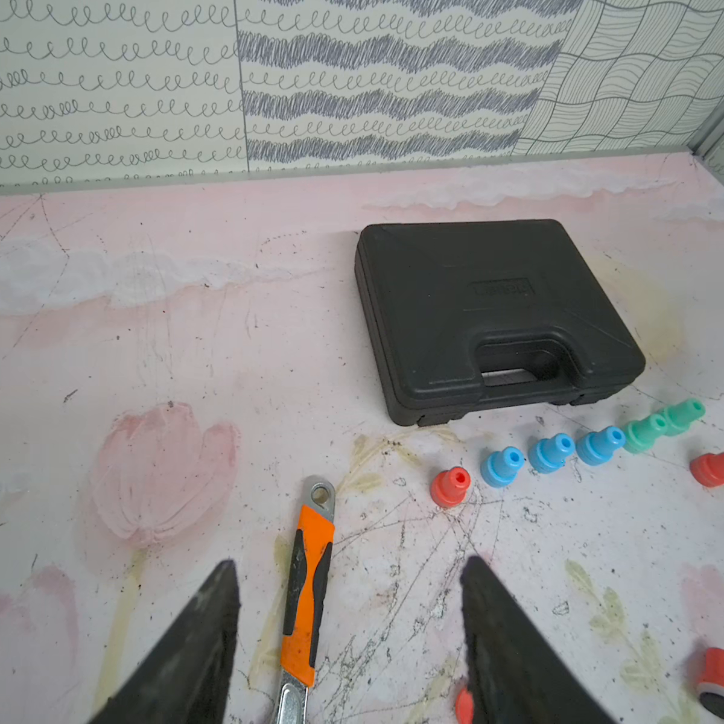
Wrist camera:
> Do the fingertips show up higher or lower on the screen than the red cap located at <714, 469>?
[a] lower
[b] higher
[a] lower
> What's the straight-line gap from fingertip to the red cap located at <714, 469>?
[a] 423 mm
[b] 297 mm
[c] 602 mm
[a] 423 mm
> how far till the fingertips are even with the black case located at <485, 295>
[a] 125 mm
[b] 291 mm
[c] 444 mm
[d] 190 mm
[b] 291 mm
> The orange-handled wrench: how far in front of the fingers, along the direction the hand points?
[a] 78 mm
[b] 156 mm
[b] 156 mm
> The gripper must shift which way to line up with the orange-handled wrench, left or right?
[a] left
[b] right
[a] left
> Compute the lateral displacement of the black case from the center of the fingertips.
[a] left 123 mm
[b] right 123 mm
[b] right 123 mm
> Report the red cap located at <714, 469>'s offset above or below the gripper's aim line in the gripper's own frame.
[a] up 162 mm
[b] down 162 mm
[b] down 162 mm
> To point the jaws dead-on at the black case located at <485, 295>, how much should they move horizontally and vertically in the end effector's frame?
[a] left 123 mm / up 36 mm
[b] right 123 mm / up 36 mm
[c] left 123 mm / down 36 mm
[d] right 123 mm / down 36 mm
[d] right 123 mm / down 36 mm
